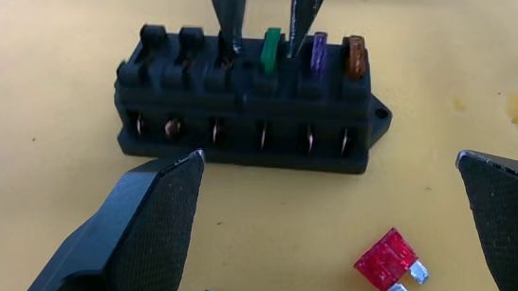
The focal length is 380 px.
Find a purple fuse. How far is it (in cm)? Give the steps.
Pixel: (319, 48)
Edge pixels: (316, 77), (319, 32)
Apparent size = sqrt((319 - 316)^2 + (77 - 32)^2) = 45 px
Actual size: about 1.7 cm
Depth = focal length * actual size / apparent size = 380 * 1.7 / 45 = 14.4 cm
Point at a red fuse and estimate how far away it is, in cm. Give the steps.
Pixel: (384, 263)
Edge pixels: (375, 287), (412, 250)
Apparent size = sqrt((412 - 375)^2 + (287 - 250)^2) = 52 px
Actual size: about 1.6 cm
Depth = focal length * actual size / apparent size = 380 * 1.6 / 52 = 11.7 cm
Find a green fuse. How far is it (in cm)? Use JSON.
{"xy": [272, 34], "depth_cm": 14.2}
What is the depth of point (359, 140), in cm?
13.9
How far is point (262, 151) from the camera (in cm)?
14.4
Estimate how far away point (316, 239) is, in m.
0.13
